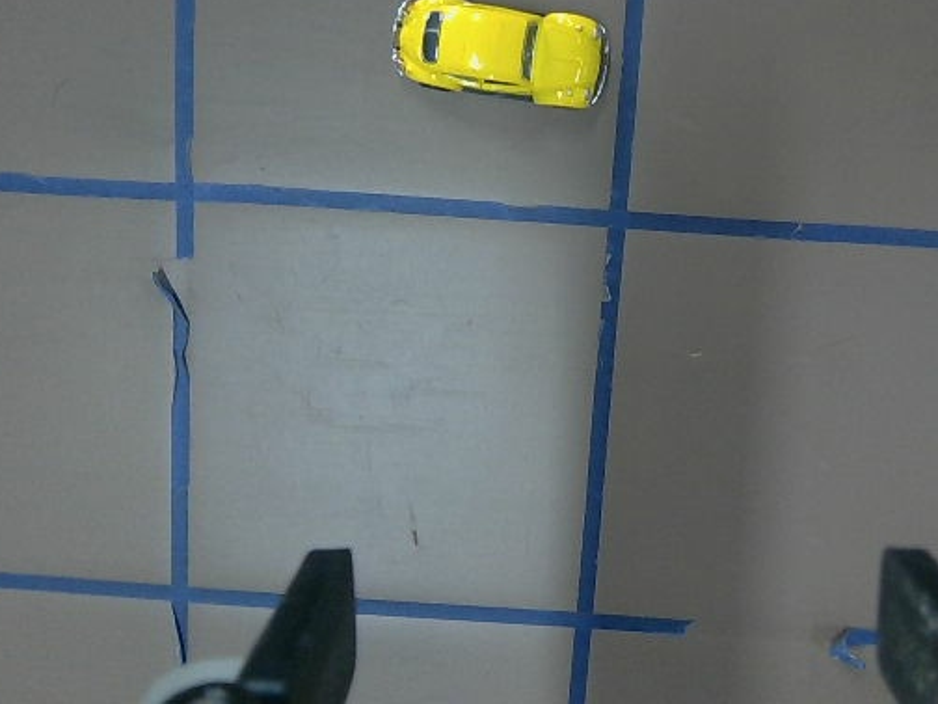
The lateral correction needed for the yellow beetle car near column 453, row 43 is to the left.
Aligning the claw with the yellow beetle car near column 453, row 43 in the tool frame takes 0.059 m to the left and 0.139 m up.
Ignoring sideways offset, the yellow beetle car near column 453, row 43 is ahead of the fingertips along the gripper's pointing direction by 0.303 m.
